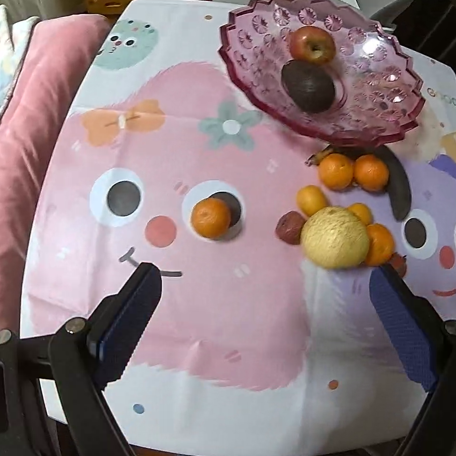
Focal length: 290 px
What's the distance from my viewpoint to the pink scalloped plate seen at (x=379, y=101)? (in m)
~0.368 m
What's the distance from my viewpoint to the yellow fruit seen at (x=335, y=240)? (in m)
~0.243 m
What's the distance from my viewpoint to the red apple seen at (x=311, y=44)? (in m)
~0.351 m
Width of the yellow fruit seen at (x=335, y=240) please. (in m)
~0.063 m
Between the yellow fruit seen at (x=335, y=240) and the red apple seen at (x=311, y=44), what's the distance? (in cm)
~26.4 cm
